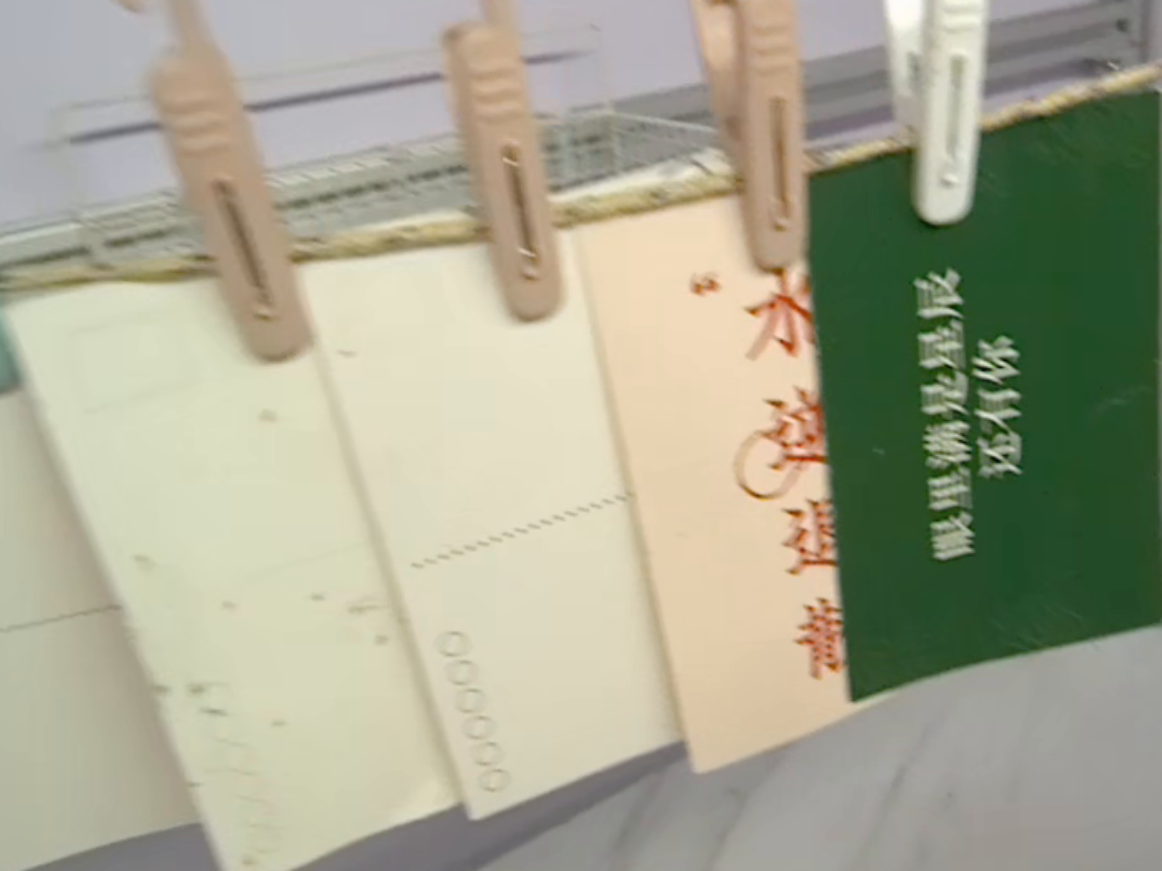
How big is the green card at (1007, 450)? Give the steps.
True size ≈ 13.1 cm
Edge pixels: (982, 139), (1024, 651)
Size in pixels = sqrt((1024 - 982)^2 + (651 - 139)^2) = 514 px
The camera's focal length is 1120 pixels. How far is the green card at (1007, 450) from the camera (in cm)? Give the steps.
Depth = focal length * true size / size in pixels = 1120 * 13.1 / 514 = 28.5 cm
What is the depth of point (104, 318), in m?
0.217
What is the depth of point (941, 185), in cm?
26.4
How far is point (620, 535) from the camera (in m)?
0.271
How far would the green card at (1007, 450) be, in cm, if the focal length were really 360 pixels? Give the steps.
Depth = focal length * true size / size in pixels = 360 * 13.1 / 514 = 9.2 cm
